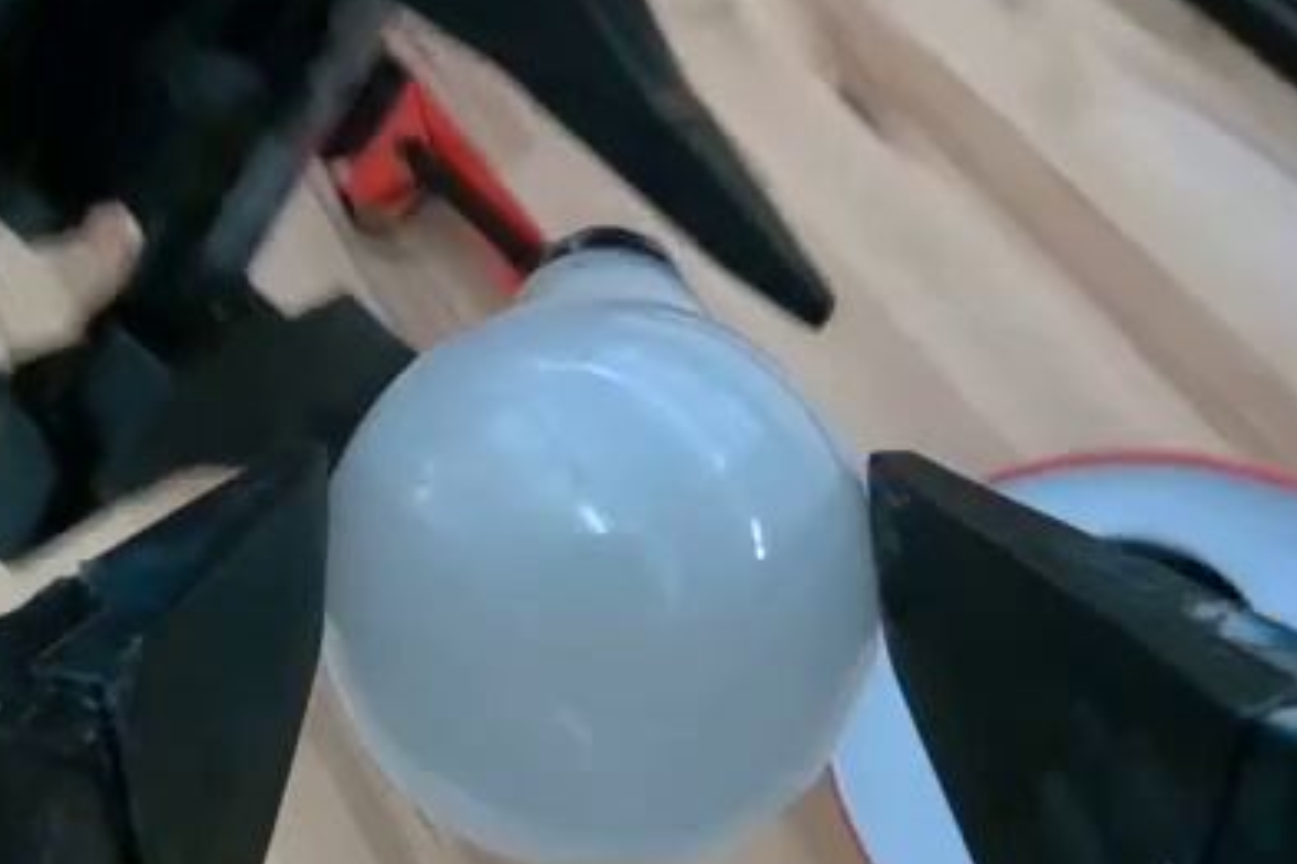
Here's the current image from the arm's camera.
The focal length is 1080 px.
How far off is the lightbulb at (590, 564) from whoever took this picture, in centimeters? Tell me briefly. The camera is separated from the lightbulb at (590, 564) by 10.3 cm.
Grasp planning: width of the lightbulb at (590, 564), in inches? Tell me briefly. The real width of the lightbulb at (590, 564) is roughly 2.3 in.
